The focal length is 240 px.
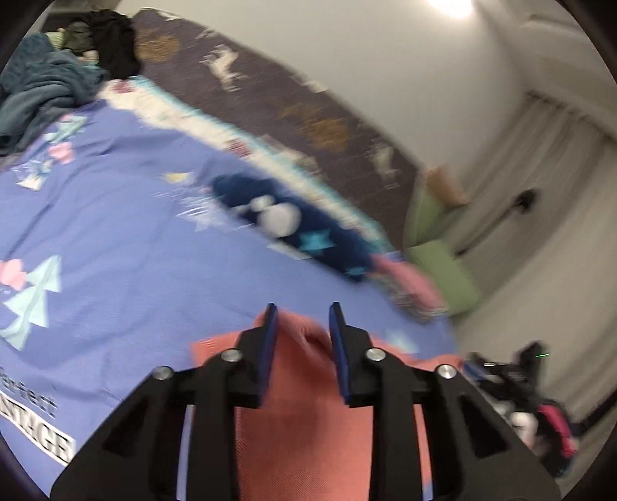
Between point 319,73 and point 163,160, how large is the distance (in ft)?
3.212

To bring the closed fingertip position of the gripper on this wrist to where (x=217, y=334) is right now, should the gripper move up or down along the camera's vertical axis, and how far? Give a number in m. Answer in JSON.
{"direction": "down", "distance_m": 0.048}

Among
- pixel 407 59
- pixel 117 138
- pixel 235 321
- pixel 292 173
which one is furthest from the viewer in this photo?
pixel 407 59

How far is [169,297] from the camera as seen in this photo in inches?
8.39

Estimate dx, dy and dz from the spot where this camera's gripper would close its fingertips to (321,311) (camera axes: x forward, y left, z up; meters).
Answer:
(0.209, -0.023, -0.053)

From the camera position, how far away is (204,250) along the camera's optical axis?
28.9 cm

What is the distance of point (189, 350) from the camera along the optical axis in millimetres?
183

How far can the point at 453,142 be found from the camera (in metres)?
1.345

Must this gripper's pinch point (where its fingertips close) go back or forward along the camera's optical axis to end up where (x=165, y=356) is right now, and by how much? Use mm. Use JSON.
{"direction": "forward", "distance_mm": 37}

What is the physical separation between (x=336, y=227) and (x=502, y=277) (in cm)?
132.3

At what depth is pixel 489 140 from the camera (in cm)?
134.2

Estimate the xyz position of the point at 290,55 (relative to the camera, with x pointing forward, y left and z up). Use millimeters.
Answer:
(907, 79, 998)

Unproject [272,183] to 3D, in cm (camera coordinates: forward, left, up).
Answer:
(46.2, 6.8, 13.6)

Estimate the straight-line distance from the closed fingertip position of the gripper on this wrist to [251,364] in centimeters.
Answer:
6.0

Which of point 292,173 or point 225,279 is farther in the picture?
point 292,173

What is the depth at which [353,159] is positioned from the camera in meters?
1.116

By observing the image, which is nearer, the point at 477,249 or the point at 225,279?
the point at 225,279

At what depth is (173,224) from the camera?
293 millimetres

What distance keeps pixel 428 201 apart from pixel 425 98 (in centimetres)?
69.5

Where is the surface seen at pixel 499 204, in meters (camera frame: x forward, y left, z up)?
(1.217, -1.327, 0.319)

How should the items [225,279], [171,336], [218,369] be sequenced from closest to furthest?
[218,369], [171,336], [225,279]

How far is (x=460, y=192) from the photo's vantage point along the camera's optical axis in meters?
1.394

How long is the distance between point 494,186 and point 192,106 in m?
1.876

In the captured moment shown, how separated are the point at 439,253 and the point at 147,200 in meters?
1.528

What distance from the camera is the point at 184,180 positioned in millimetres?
477

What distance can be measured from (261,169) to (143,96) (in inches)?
21.13

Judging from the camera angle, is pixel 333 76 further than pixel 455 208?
No
